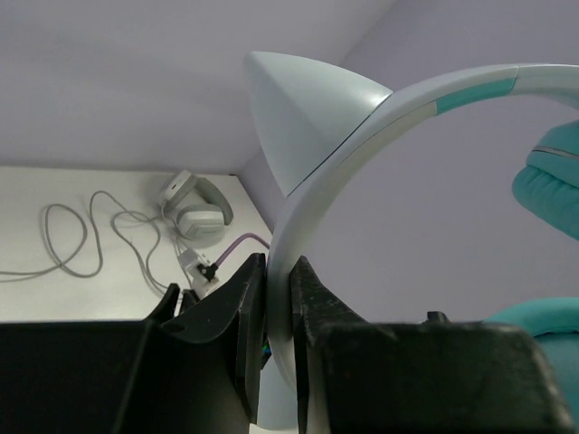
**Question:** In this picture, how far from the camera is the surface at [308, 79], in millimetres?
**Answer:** about 113 mm

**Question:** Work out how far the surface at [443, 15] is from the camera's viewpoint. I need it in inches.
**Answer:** about 30.0 in

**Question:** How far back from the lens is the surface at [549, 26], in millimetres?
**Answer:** about 662 mm

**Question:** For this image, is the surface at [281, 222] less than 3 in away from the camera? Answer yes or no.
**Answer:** no

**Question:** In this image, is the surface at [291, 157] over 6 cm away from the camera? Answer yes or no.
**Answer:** yes

